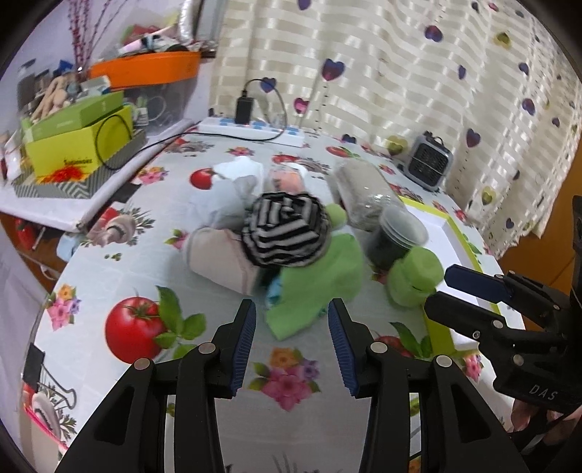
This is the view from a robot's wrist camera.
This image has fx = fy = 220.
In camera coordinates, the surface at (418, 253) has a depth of 8.3 inches.
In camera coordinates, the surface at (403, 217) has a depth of 10.2 inches.
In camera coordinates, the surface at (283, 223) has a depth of 6.2 inches.
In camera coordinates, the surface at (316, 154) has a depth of 18.9 inches.
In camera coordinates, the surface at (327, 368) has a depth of 6.8 inches.
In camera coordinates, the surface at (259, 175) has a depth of 10.8 inches.
